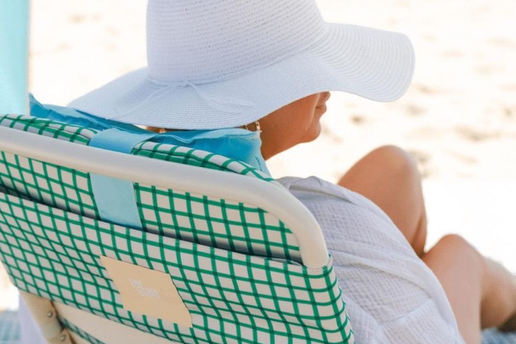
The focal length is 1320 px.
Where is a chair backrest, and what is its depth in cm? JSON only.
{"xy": [192, 323], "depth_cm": 145.0}
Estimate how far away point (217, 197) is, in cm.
129.2
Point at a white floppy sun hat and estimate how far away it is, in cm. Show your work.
Location: (244, 48)
Endpoints: (70, 104), (404, 36)
Size in pixels = sqrt((404 - 70)**2 + (104 - 36)**2) = 341 px
Physical size ~ 39.9 cm
Distance from the camera = focal length * physical size / size in pixels = 1320 * 39.9 / 341 = 154.5 cm
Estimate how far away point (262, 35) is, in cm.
153.9
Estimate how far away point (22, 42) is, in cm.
179.5
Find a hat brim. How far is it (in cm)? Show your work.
Location: (267, 84)
Endpoints: (75, 108), (411, 57)
Size in pixels = sqrt((411 - 75)**2 + (108 - 57)**2) = 340 px
Physical size ~ 40.1 cm
Distance from the camera = focal length * physical size / size in pixels = 1320 * 40.1 / 340 = 155.7 cm
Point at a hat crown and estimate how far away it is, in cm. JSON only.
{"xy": [229, 15], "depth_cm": 152.9}
